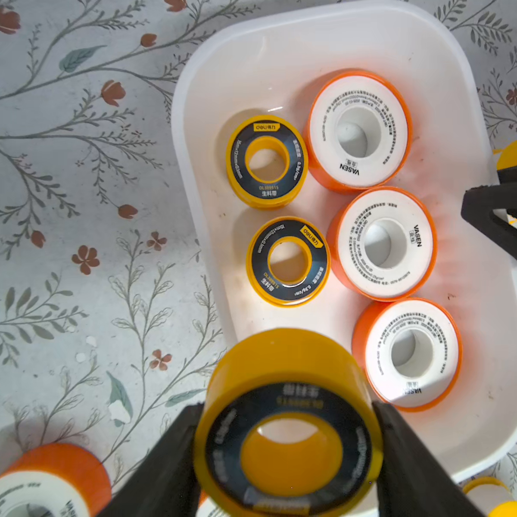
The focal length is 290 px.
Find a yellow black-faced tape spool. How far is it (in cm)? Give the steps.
Location: (288, 374)
Edges: (199, 422), (377, 422)
Size in the image = 377 - 199 = 178 px
Physical size ≈ 4.8 cm
Distance = focal length * physical size / size in the image = 290 * 4.8 / 178 = 7.8 cm
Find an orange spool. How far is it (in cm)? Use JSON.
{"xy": [58, 478], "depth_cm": 16.8}
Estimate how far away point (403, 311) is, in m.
0.20
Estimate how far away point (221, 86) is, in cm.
17.1
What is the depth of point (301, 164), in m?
0.19
